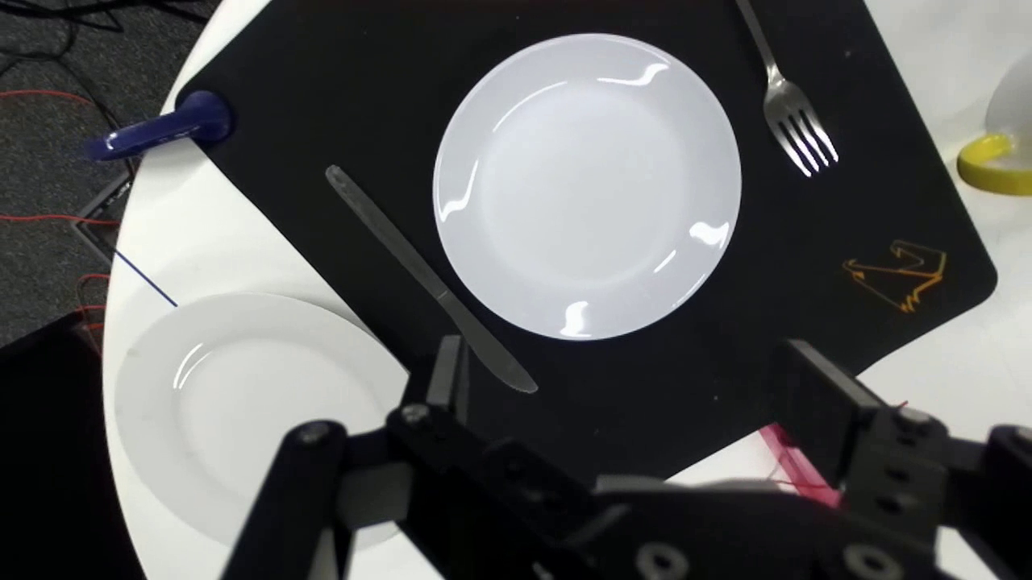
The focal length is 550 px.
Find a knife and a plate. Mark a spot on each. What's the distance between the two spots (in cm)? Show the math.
Knife: at (440, 290), depth ≈ 39.3 cm
Plate: at (588, 194), depth ≈ 36.1 cm
Difference in the image plane ≈ 11.9 cm
Depth difference = 39.3 - 36.1 = 3.2 cm
Straight-line distance = √(difference in the image plane² + depth difference²) = √(11.9² + 3.2²) = 12.3 cm
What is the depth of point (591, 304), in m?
0.380
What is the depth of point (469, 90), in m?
0.344
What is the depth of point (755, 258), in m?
0.373
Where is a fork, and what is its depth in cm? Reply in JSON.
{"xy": [776, 84], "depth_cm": 33.2}
